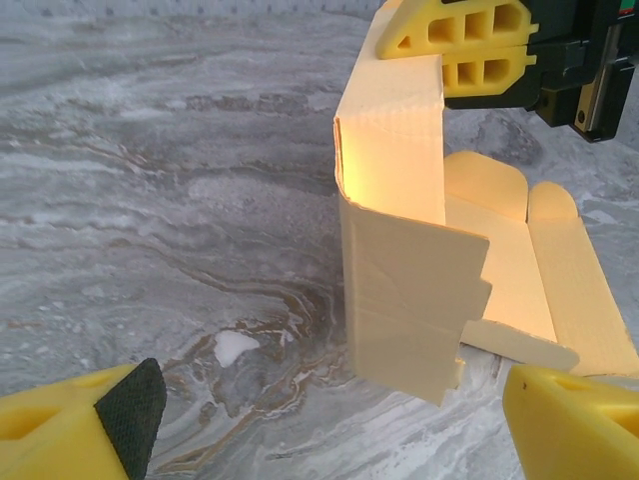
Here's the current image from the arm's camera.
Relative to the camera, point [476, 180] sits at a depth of 0.317 m.
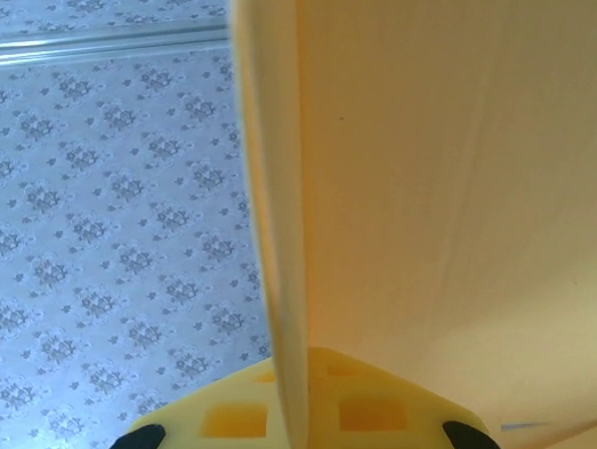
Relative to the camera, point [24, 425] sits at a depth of 0.660 m.
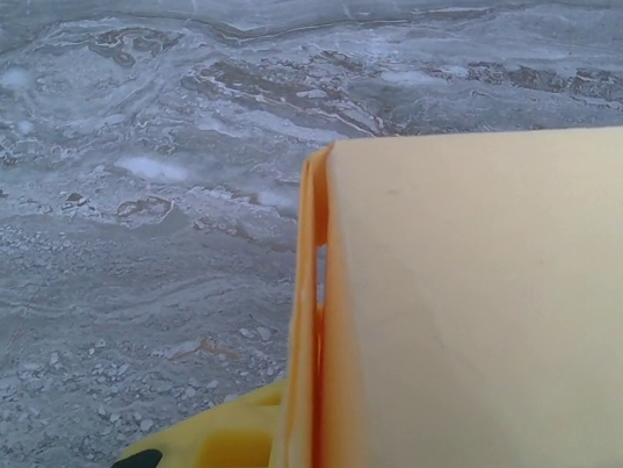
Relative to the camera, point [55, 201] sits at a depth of 0.185 m.
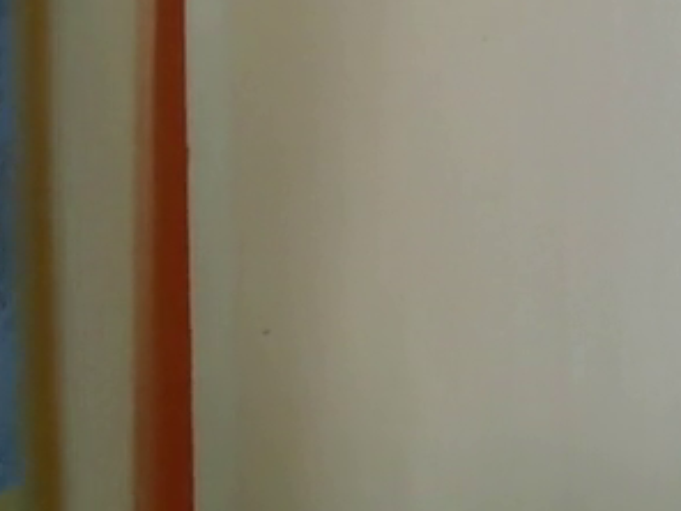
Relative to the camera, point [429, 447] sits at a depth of 0.059 m.
